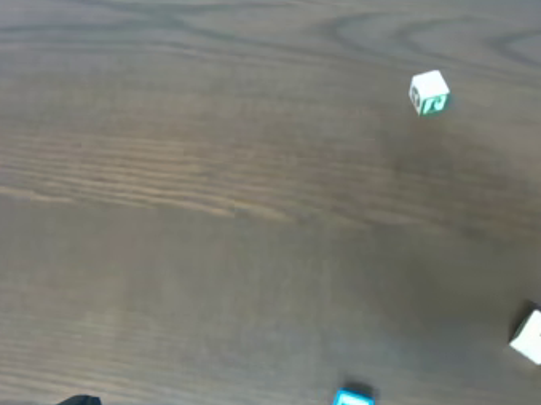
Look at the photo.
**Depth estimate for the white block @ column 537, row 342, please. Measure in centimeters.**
It's 42.8 cm away.

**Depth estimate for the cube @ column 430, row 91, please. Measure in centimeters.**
It's 53.0 cm away.

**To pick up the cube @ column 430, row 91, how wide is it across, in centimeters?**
That'd be about 3.8 cm.

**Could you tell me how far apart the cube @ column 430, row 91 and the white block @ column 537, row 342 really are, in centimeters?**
I'd say 26.7 cm.

